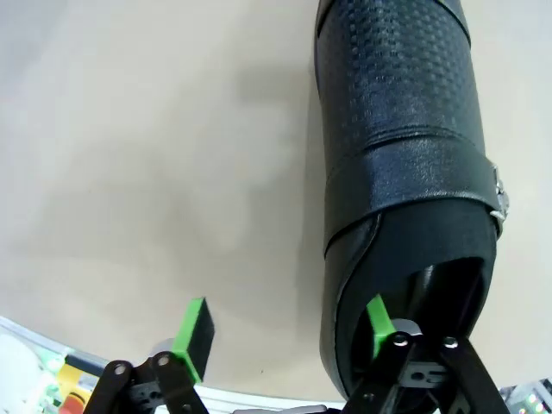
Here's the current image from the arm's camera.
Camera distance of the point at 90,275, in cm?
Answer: It's about 19.7 cm away.
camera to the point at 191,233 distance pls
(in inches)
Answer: The depth is 7.4 in.
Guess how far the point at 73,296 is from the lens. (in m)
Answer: Around 0.203 m.
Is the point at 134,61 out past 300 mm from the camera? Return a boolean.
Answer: False
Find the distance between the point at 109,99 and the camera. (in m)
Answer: Roughly 0.160 m.
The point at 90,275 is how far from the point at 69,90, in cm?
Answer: I'd say 12.9 cm.
